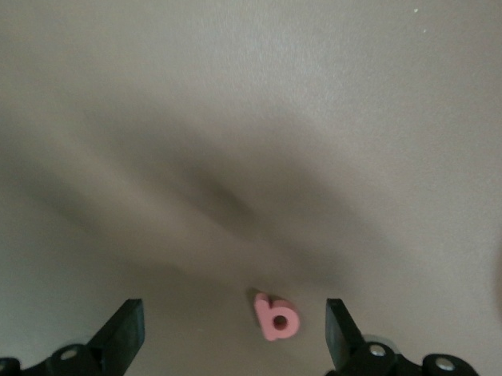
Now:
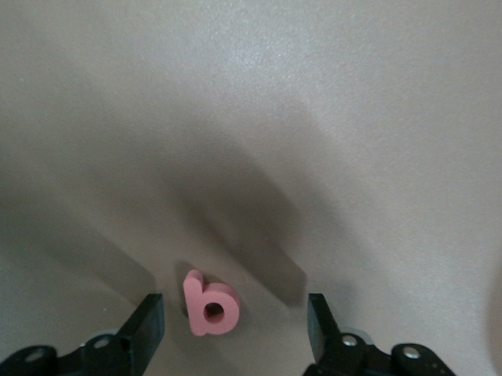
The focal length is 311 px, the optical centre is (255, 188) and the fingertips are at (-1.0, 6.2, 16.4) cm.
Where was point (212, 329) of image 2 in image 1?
[280, 334]
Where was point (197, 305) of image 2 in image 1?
[267, 318]
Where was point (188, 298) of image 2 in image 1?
[259, 315]
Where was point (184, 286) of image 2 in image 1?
[255, 306]
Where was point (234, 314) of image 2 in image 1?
[295, 322]
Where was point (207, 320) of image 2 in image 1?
[275, 328]
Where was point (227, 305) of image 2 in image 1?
[289, 316]
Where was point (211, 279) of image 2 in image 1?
[274, 298]
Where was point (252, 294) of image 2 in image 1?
[306, 305]
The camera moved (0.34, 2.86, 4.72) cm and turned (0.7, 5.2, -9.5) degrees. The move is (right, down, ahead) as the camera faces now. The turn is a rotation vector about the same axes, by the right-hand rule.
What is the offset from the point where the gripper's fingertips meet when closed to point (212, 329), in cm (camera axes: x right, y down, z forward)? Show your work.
In image 1: (280, 334)
Lens distortion: small
Without the rotation = (280, 334) rotated by (-0.7, -5.2, 9.5) degrees = (227, 339)
Parallax in x = 227 - 212 = 15 px
Pixels from centre = 227 - 255 = -28 px
Depth = (focal length × move right - pixels from centre × move ahead) / parallax = (311 × 0.34 - (-28) × 4.72) / 15 = (105.74 - (-132.16)) / 15 = 237.9 / 15 = 15.9 cm
Right of the camera = (x - centre x) × depth / focal length = (212 - 255) × 15.9 / 311 = -2.2 cm
Down from the camera = (y - centre y) × depth / focal length = (329 - 188) × 15.9 / 311 = 7.2 cm
Offset = (right, down, depth) - fingertips = (-2.2, 7.2, 15.9) - (-1.0, 6.2, 16.4) = (-1.2, 1.0, -0.5) cm
Would closing now pinch that exact spot? yes
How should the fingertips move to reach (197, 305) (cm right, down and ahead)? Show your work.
In image 1: (267, 318)
Lens distortion: small
Without the rotation = (267, 318) rotated by (-0.7, -5.2, 9.5) degrees = (217, 321)
Parallax in x = 217 - 197 = 20 px
Pixels from centre = 217 - 255 = -38 px
Depth = (focal length × move right - pixels from centre × move ahead) / parallax = (311 × 0.34 - (-38) × 4.72) / 20 = (105.74 - (-179.36)) / 20 = 285.1 / 20 = 14.3 cm
Right of the camera = (x - centre x) × depth / focal length = (197 - 255) × 14.3 / 311 = -2.7 cm
Down from the camera = (y - centre y) × depth / focal length = (305 - 188) × 14.3 / 311 = 5.4 cm
Offset = (right, down, depth) - fingertips = (-2.7, 5.4, 14.3) - (-1.0, 6.2, 16.4) = (-1.7, -0.8, -2.1) cm
Would closing now pinch that exact spot? maybe
